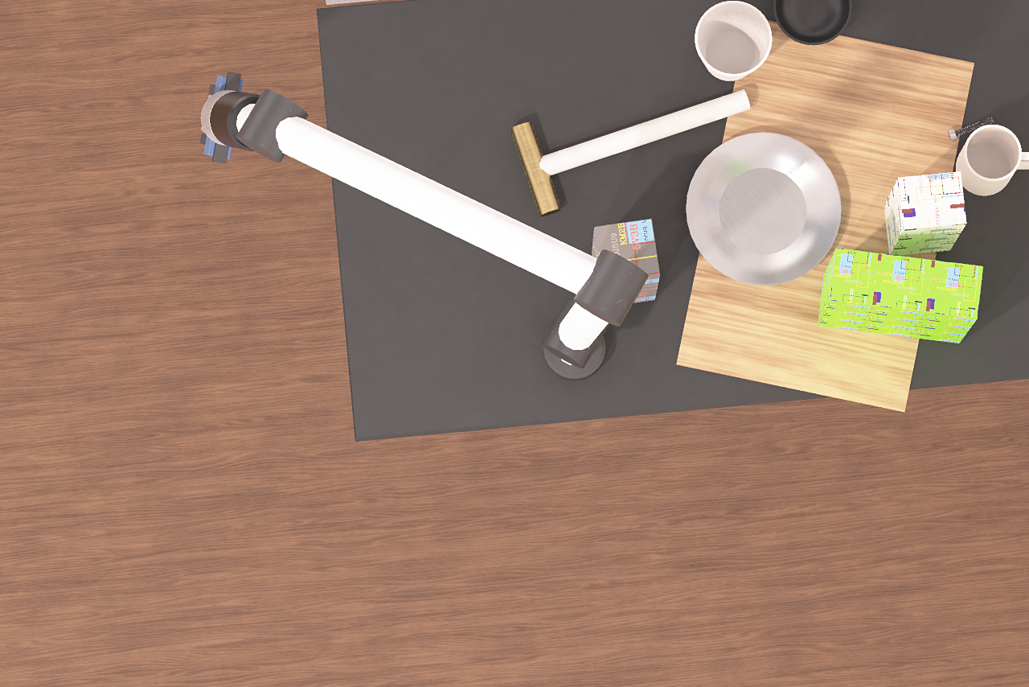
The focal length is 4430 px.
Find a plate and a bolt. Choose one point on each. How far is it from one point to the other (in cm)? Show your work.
Plate: pixel (763, 208), depth ~ 524.6 cm
Bolt: pixel (968, 129), depth ~ 525.1 cm
Difference in the image plane ~ 26.1 cm
Depth difference = 525.1 - 524.6 = 0.5 cm
Distance = sqrt(difference in the image plane**2 + depth difference**2) = sqrt(26.1**2 + 0.5**2) = 26.1 cm
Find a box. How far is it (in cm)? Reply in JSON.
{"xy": [924, 213], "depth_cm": 504.6}
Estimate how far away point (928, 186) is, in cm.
505.0
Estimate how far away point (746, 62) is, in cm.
526.9
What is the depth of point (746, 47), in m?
5.272
